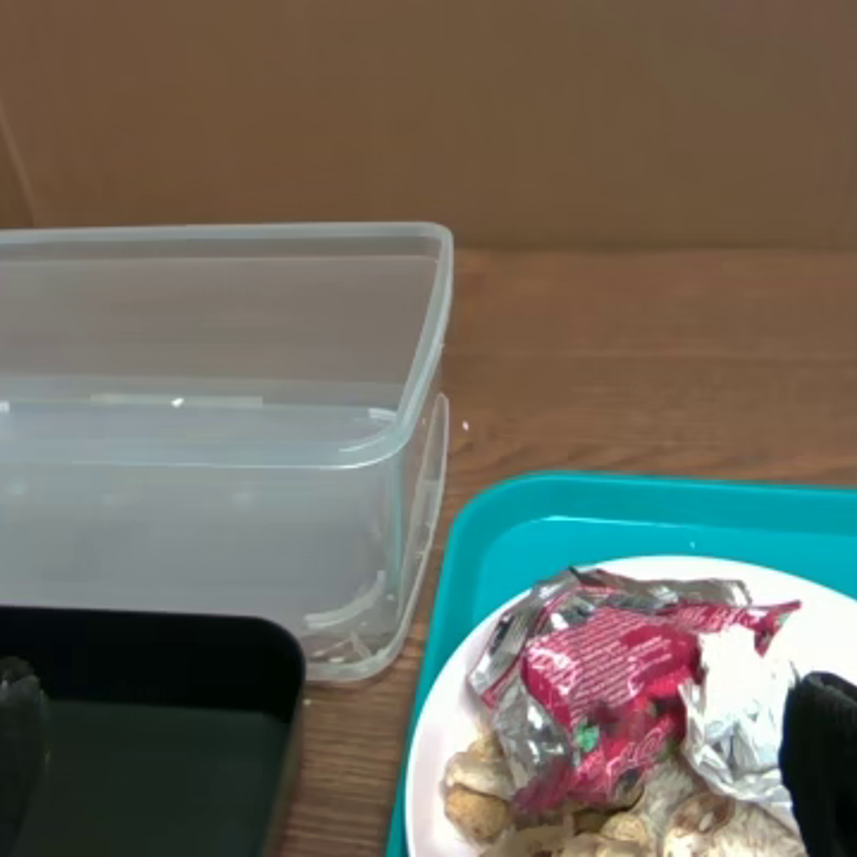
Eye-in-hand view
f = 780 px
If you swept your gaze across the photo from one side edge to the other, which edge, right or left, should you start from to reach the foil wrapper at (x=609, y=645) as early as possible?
Right.
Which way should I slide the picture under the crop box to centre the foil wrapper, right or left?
Left.
